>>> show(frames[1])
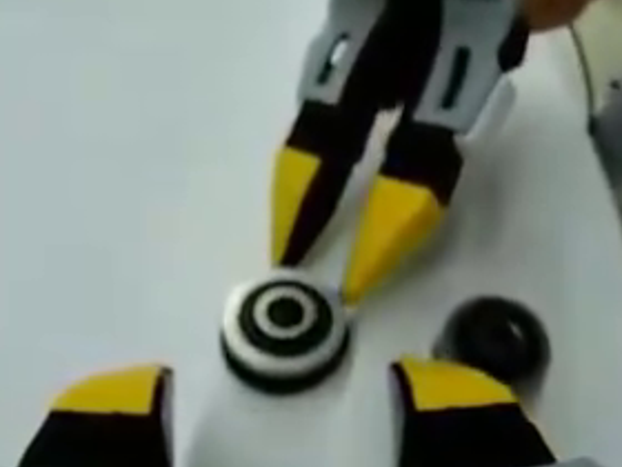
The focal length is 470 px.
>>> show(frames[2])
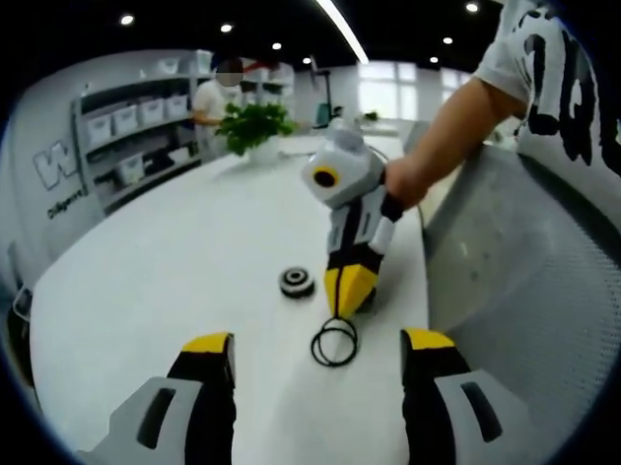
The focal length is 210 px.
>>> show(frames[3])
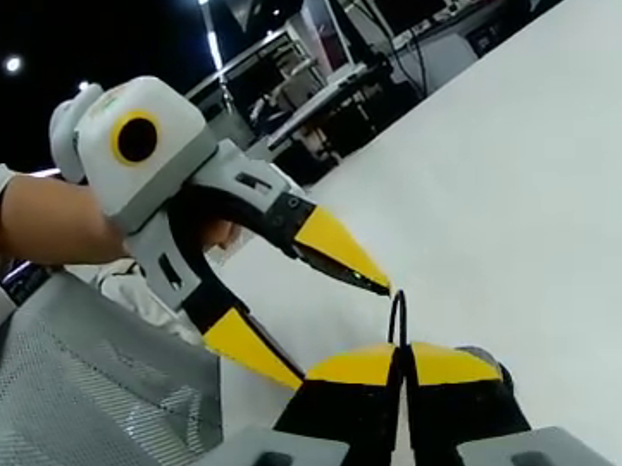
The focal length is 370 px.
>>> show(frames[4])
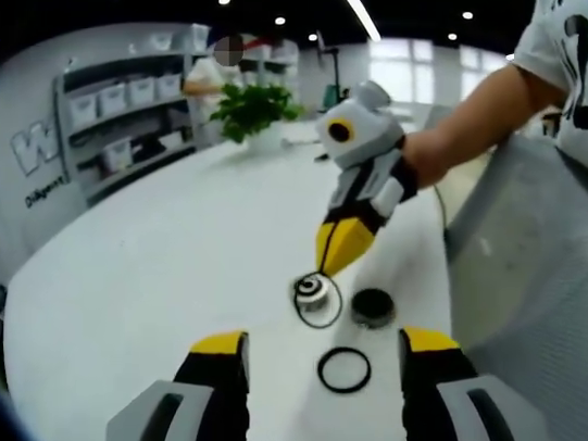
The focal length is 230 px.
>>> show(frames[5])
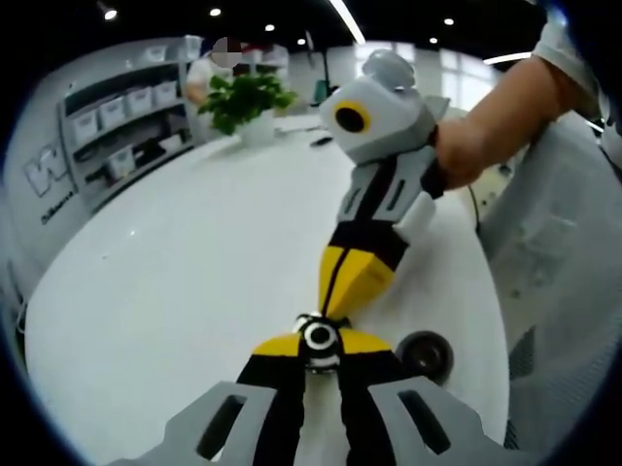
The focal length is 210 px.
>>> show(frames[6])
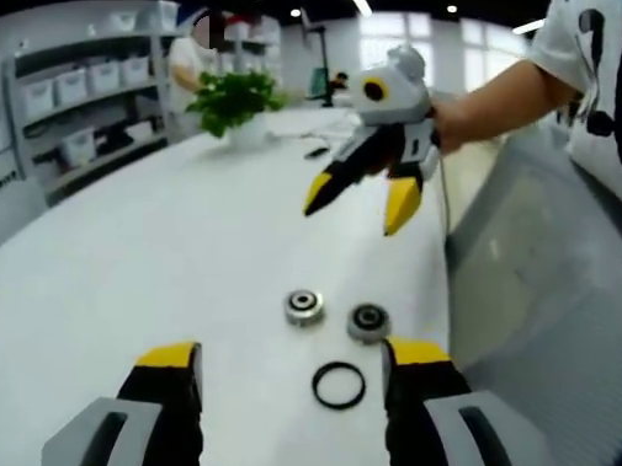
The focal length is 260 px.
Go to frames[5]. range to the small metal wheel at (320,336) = 12.4 cm.
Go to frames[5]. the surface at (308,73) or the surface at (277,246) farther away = The surface at (308,73).
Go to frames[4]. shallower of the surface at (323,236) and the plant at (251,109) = The surface at (323,236).
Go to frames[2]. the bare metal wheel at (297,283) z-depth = 23.5 cm.
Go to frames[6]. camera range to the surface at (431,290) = 27.9 cm.
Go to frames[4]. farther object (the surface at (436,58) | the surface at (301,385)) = The surface at (436,58).
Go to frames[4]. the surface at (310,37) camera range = 387.8 cm.
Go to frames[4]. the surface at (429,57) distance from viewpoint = 323.2 cm.
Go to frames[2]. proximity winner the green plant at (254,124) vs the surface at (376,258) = The surface at (376,258).
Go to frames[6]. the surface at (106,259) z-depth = 35.9 cm.
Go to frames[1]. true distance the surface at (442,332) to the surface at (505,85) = 8.8 cm.
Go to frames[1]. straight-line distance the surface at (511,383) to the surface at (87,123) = 24.8 cm.
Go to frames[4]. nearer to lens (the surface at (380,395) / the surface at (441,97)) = The surface at (380,395).
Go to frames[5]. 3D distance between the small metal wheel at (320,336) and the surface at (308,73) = 510.7 cm.
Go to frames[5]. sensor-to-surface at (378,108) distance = 11.1 cm.
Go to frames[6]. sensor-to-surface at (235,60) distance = 284.0 cm.
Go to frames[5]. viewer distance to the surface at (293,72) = 360.5 cm.
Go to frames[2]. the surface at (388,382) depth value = 13.9 cm.
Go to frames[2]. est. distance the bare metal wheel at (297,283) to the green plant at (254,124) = 72.9 cm.
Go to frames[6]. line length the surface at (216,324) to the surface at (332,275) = 14.7 cm.
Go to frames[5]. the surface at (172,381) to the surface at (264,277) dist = 13.2 cm.
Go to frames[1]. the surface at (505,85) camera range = 15.1 cm.
